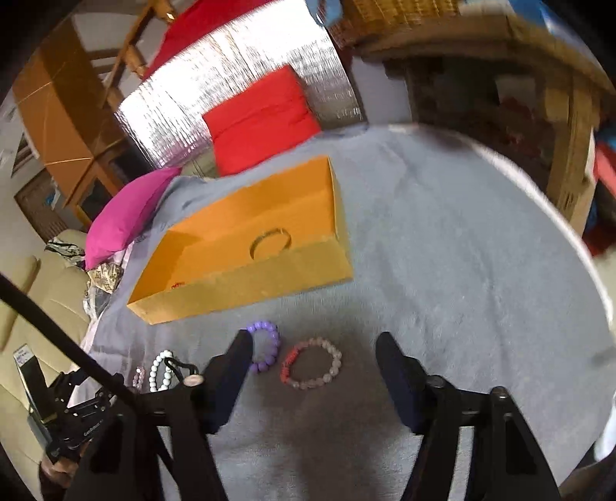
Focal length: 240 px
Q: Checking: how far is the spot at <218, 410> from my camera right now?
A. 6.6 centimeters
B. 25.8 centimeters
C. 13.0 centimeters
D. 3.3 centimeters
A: A. 6.6 centimeters
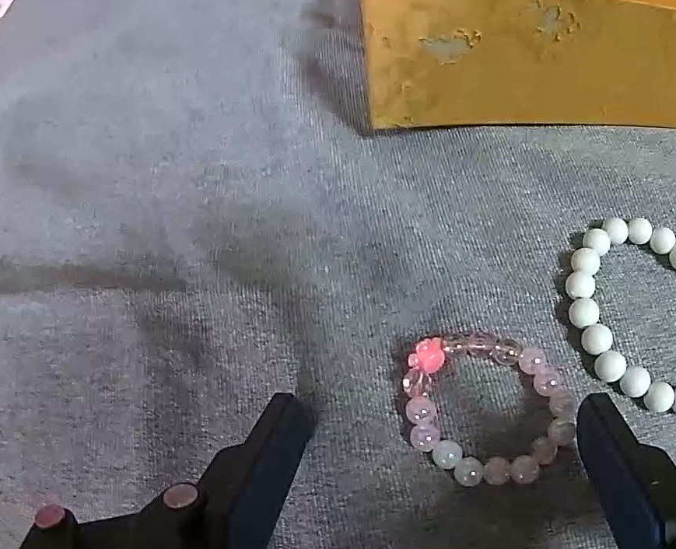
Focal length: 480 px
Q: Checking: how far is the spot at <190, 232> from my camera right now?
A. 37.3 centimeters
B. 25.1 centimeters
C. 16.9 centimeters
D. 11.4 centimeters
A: C. 16.9 centimeters
